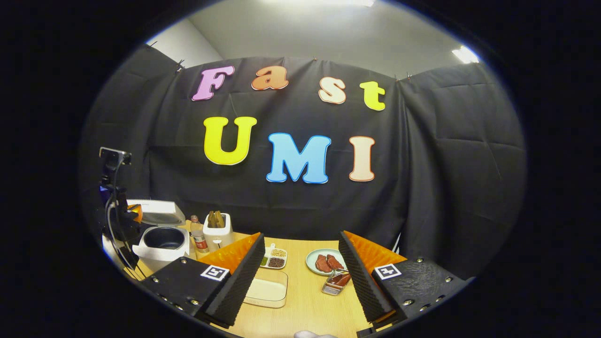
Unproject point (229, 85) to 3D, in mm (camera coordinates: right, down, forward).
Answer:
(-468, -641, 748)

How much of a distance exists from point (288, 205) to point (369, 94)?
1037 mm

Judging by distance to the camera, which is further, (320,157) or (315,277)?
(320,157)

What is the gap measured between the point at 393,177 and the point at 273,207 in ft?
2.685

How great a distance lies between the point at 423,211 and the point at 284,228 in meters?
0.871

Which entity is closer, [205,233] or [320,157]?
[205,233]

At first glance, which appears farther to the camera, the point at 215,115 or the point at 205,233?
the point at 215,115

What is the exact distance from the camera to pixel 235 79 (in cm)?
74.8

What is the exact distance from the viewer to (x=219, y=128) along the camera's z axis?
30.20 inches

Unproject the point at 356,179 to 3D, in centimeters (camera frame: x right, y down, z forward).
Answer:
(33.2, 4.7, 88.9)

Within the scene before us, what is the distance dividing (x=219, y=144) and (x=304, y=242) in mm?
798

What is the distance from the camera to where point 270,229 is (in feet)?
2.823

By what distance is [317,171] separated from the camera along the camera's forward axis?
86.6cm

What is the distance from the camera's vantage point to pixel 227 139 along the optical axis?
784 millimetres

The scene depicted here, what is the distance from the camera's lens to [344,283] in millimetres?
367

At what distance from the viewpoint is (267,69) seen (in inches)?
30.32

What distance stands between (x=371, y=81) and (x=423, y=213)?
3.651 feet

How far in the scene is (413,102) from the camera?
787mm

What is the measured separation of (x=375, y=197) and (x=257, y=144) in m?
0.834

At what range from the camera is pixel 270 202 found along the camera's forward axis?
0.850 metres

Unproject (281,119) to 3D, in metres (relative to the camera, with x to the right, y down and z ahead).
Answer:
(-0.120, -0.346, 0.816)
